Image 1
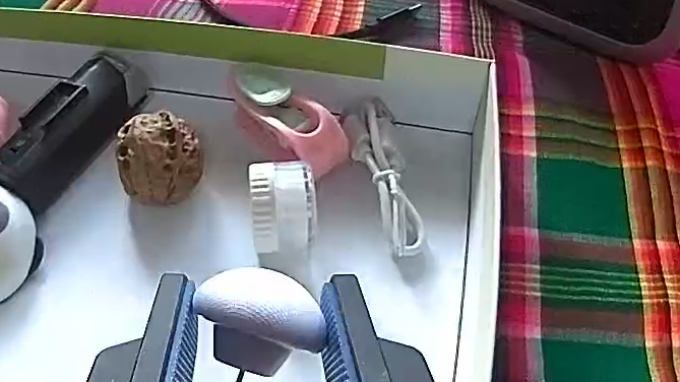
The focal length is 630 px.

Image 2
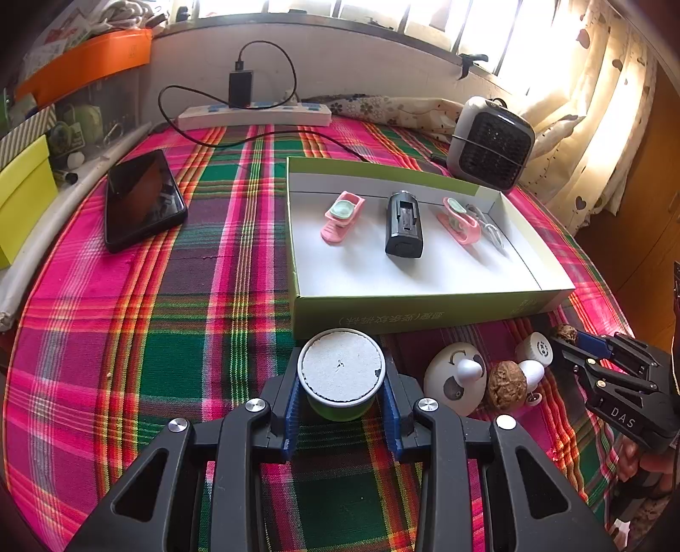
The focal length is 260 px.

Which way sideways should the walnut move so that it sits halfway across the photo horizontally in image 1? Right
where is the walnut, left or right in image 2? Right
